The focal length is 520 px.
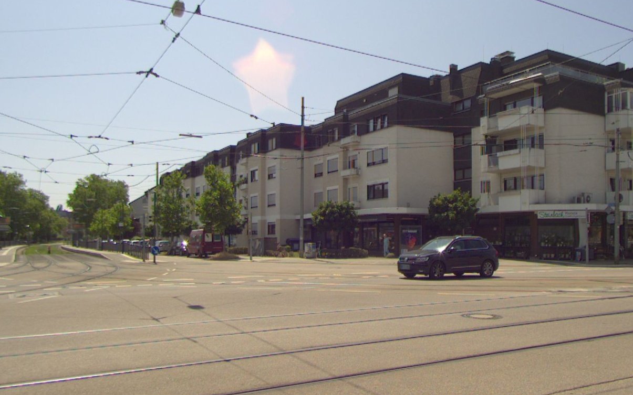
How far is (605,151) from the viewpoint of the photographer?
37.8m

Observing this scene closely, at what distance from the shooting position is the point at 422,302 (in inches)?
437

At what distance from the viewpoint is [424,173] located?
42.7 meters

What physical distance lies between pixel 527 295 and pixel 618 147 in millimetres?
30153

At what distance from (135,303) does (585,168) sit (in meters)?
35.3

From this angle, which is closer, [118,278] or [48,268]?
[118,278]

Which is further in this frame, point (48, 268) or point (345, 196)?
point (345, 196)

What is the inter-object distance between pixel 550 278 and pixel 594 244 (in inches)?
899

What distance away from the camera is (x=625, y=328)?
317 inches

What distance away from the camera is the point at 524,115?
118ft

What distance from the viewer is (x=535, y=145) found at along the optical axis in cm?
3613

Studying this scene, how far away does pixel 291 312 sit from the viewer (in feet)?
31.2

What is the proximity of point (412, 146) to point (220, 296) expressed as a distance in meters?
32.5

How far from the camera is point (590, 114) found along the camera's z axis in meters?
37.7

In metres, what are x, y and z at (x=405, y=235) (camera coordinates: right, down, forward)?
(5.68, 2.38, 33.06)

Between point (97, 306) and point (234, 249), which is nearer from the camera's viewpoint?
point (97, 306)

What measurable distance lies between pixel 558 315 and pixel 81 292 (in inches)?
419

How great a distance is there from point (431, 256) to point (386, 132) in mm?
23357

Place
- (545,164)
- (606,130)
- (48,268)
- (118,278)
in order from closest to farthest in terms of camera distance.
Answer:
(118,278)
(48,268)
(545,164)
(606,130)

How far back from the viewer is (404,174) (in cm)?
4168

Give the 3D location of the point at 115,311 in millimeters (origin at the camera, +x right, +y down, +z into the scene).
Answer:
(-3778, 2067, 9621)

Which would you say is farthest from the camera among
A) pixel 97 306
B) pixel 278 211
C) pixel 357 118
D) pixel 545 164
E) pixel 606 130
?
pixel 278 211

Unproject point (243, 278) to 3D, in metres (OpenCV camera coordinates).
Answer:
(-2.48, 2.64, 17.44)
